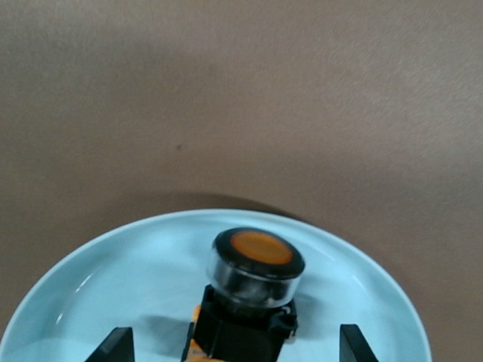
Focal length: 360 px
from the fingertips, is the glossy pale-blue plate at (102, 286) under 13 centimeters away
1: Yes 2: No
1
